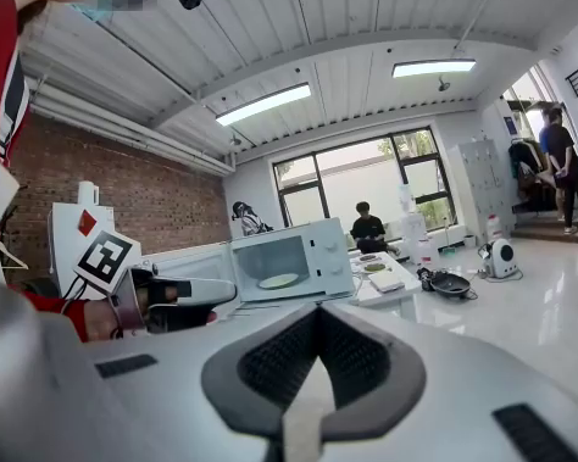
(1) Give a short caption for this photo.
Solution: A wide-angle gripper view of a bright room with an open microwave, a seated person and a brick wall.
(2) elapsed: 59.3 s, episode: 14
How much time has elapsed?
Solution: 59.3 s
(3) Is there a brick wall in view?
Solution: Yes, there is a brick wall on the left.
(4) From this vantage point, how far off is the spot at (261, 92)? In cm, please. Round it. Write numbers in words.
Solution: one hundred eighty-six centimetres
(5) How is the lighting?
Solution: The room is brightly lit by daylight from the windows and by ceiling lights.
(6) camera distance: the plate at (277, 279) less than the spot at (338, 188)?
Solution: yes
